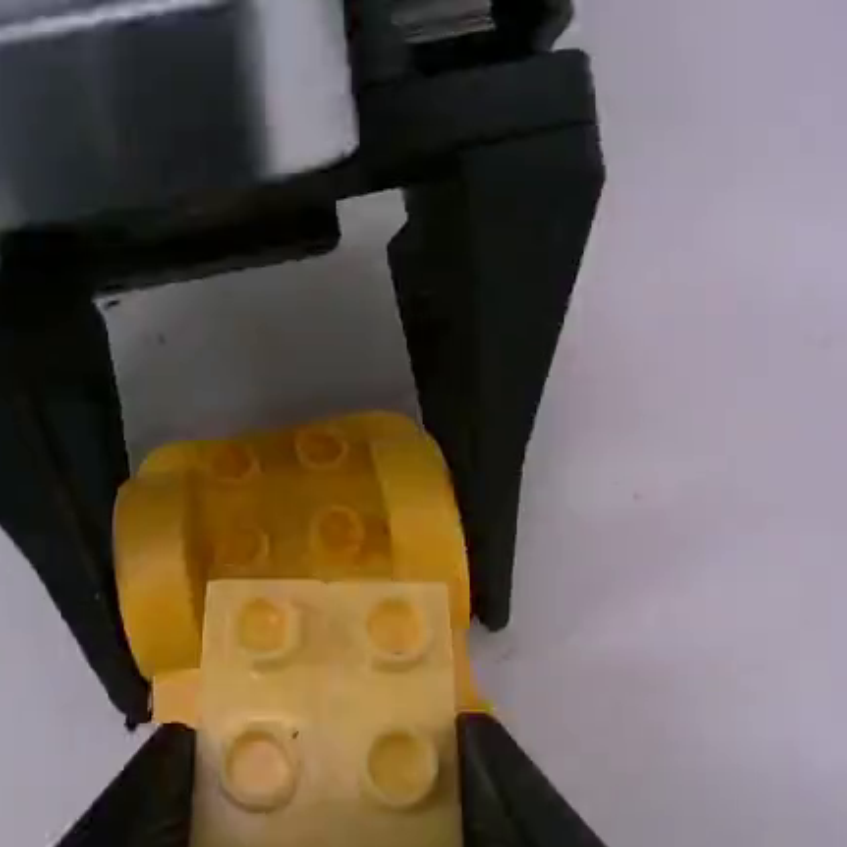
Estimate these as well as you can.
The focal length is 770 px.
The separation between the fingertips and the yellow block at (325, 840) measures 9 millimeters.
